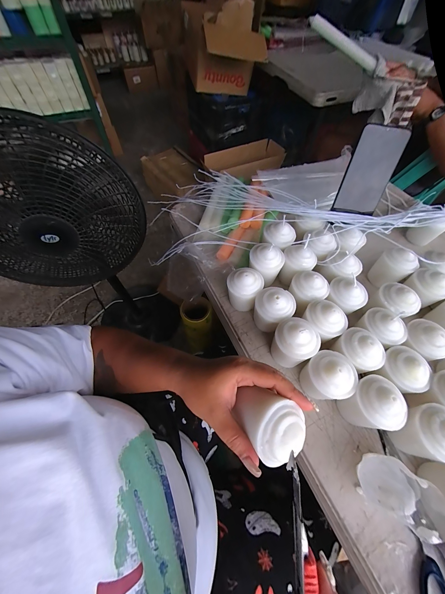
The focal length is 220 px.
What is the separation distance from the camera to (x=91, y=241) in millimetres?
563

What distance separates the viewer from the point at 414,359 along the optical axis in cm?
27.6

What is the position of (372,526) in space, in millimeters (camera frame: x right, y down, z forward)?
(168, 257, 245)

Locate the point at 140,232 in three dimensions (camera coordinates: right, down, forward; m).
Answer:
(-0.238, -0.188, 0.637)

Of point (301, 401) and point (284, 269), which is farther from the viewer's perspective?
point (284, 269)

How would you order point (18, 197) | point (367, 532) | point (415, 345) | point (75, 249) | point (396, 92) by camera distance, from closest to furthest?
point (367, 532), point (415, 345), point (18, 197), point (75, 249), point (396, 92)

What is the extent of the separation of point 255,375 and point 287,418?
0.04 meters

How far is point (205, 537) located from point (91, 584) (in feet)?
0.62

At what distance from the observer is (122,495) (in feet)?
0.56

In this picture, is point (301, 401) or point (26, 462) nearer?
point (26, 462)

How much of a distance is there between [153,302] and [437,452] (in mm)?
1168

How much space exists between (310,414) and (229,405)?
153mm

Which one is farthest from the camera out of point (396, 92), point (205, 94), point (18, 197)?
point (205, 94)

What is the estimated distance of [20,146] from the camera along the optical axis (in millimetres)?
403

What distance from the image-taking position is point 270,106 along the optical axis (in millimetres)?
1268

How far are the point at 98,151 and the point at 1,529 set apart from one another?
603 mm

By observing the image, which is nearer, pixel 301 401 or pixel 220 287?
pixel 301 401

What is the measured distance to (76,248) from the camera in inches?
22.07

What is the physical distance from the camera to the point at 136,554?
6.23 inches

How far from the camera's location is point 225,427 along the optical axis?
0.20 m

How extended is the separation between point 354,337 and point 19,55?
1963 millimetres

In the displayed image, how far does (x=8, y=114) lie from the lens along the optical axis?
1.300 ft

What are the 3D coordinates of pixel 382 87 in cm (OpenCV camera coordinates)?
(54.0, -70.4, 73.9)
